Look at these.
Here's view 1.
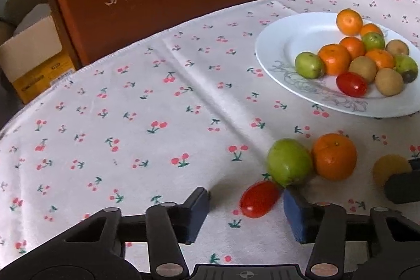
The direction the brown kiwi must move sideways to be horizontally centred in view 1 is left.
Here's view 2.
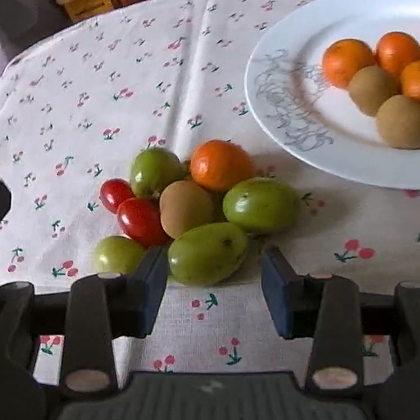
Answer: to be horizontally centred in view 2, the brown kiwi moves left.
